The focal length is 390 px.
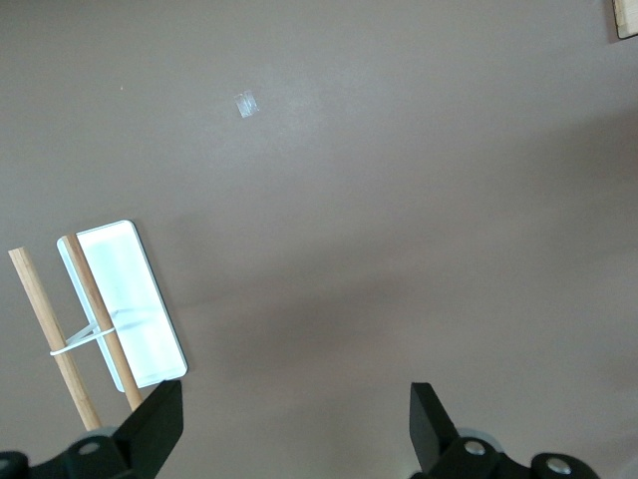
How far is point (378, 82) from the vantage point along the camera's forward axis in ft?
1.671

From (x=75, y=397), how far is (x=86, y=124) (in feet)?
1.100

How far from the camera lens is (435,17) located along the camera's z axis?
0.499 meters

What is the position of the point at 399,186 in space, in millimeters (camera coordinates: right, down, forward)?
(107, -80, 536)

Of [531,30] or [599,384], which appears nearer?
[531,30]

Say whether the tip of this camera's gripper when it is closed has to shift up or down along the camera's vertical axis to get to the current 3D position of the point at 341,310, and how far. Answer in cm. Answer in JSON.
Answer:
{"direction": "down", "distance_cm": 3.5}

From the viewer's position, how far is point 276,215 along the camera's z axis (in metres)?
0.533

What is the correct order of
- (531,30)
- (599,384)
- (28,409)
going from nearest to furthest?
(531,30), (28,409), (599,384)

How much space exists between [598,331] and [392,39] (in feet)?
1.750

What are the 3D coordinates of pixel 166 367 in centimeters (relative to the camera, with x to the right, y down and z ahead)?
(-22.6, 18.0, 56.0)

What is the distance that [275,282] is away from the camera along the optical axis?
0.550 m

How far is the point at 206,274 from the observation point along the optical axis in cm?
54.3

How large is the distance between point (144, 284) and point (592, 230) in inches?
25.62

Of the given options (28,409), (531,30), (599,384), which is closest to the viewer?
(531,30)

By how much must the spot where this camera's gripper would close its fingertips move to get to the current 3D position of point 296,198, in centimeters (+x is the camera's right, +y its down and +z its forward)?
(-2.5, -12.5, 36.6)

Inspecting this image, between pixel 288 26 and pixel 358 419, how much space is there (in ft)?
1.868

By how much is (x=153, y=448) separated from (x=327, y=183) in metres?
0.436

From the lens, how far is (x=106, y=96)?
19.42 inches

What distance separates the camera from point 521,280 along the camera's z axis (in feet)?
1.874

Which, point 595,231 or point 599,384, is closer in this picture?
point 595,231

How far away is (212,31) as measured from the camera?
48.7 centimetres

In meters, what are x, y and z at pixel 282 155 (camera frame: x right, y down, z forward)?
(-0.053, -0.119, 0.519)

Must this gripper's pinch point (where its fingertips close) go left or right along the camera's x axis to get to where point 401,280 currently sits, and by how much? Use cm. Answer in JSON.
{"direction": "right", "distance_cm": 12.5}

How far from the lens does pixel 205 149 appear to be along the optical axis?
512 millimetres

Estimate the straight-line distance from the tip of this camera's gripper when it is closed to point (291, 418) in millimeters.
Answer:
475

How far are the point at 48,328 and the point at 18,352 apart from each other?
0.694 ft
